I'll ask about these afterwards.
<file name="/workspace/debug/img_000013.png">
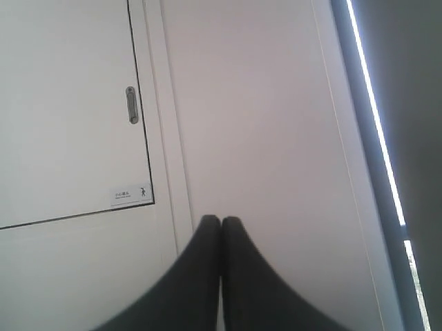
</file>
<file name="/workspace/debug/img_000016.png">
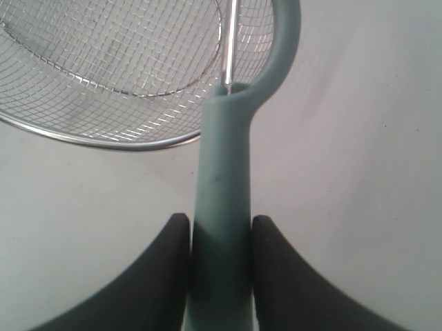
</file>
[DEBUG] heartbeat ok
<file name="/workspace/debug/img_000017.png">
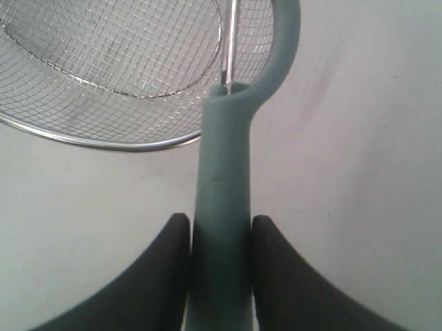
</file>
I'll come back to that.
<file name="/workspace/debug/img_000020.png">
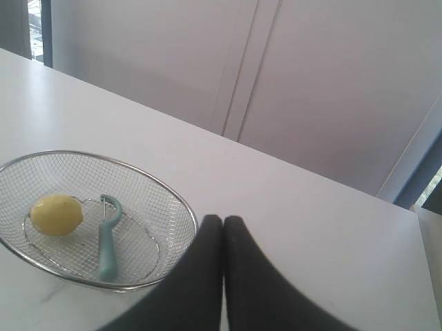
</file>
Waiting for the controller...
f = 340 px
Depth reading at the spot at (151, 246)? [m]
0.521 m.
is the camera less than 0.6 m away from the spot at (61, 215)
Yes.
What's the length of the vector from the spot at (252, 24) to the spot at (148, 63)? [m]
0.424 m.
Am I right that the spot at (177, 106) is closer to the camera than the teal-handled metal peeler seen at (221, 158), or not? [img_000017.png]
No.
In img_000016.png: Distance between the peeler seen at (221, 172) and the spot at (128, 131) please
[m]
0.187 m.
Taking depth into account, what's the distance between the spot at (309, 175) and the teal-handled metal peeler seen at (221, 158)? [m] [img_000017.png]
0.170 m.
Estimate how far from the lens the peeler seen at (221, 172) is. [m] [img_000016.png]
0.111 m.
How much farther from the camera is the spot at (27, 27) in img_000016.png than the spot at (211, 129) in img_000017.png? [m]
0.170 m.
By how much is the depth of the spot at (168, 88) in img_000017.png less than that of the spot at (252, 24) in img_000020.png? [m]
0.839 m.
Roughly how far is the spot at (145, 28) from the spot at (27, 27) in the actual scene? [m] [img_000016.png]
0.101 m.
